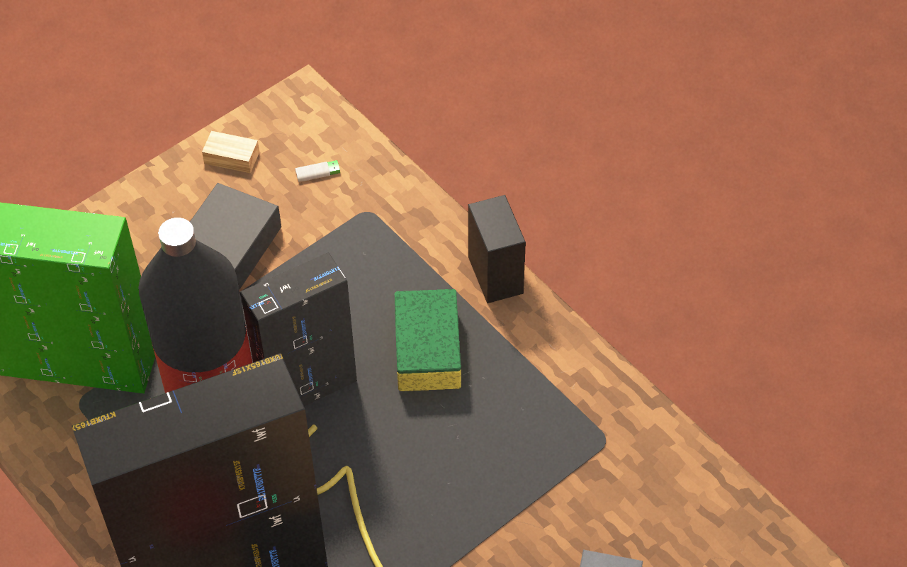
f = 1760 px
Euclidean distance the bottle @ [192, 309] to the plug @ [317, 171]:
0.4 m
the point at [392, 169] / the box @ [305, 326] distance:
0.3 m
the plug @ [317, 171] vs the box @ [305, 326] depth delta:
0.3 m
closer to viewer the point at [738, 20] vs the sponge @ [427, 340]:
The sponge @ [427, 340]
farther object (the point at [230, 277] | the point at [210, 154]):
The point at [210, 154]
